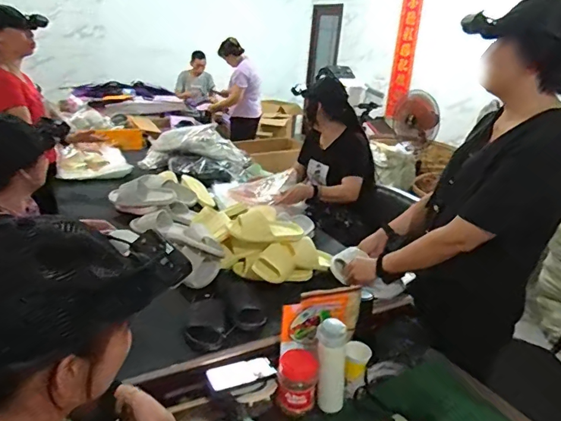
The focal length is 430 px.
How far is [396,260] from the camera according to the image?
1.132m

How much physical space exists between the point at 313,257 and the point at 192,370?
481 millimetres

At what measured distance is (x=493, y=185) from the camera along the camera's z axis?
1.026 metres

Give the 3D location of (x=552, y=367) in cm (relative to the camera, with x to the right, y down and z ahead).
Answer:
(96.1, 55.3, 151.4)

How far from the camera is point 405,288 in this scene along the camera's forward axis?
1276 millimetres

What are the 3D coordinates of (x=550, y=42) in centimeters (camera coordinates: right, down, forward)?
(59.2, -36.8, 94.0)

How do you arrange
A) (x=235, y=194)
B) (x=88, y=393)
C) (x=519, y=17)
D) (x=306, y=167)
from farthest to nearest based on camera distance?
(x=306, y=167)
(x=235, y=194)
(x=519, y=17)
(x=88, y=393)

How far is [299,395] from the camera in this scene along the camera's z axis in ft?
3.109

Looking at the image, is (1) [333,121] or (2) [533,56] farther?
(1) [333,121]

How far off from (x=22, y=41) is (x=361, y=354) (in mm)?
1645

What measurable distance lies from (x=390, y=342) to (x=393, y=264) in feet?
0.671

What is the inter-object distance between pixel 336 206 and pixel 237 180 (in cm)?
48.2

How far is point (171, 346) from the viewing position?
982mm

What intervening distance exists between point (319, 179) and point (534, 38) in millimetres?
1130

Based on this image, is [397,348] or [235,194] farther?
[235,194]

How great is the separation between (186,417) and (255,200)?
34.97 inches

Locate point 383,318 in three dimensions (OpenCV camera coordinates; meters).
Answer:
(0.291, 0.305, 1.212)

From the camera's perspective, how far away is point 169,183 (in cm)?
169.5

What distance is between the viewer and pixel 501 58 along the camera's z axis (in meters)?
1.000

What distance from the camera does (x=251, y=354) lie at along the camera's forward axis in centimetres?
104.0

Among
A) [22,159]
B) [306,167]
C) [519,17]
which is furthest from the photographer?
[306,167]

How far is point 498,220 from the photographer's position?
106.2 centimetres
